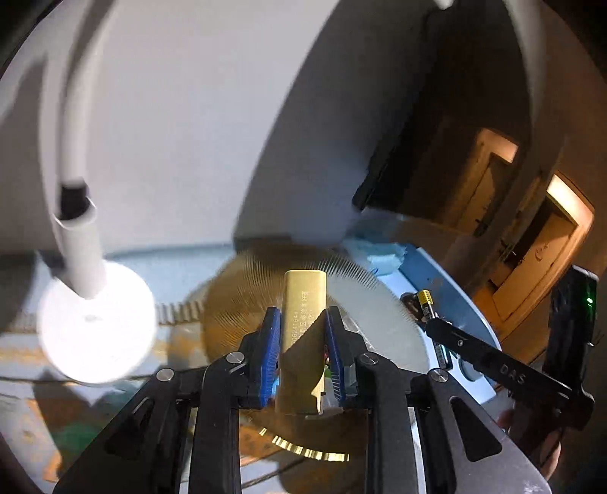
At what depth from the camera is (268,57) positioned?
0.175m

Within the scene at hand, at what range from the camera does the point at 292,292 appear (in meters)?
0.126

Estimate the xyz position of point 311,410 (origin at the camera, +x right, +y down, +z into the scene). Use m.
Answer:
(0.005, 0.078, 0.097)

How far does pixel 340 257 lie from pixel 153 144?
0.907ft

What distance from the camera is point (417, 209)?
0.319 m

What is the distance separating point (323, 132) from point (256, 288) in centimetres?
21.6

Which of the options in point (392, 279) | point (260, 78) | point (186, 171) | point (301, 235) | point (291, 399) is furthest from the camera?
point (392, 279)

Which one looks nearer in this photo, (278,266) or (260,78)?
(260,78)

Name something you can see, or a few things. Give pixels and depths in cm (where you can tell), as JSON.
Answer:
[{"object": "yellow-topped battery", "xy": [426, 298]}, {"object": "gold rectangular lighter", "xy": [304, 308], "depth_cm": 12.2}, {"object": "ribbed amber glass bowl", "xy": [243, 300]}]

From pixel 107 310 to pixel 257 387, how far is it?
0.215m

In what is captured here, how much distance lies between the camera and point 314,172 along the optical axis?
0.318m

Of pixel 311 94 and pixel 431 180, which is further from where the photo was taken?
pixel 431 180

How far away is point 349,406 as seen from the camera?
6.8 centimetres

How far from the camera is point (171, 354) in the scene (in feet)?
0.642

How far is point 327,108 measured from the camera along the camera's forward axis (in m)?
0.252

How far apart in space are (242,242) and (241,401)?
0.959 ft

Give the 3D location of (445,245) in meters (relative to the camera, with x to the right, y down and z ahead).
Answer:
(0.695, -0.039, 0.964)

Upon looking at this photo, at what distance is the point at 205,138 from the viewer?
21.1 cm
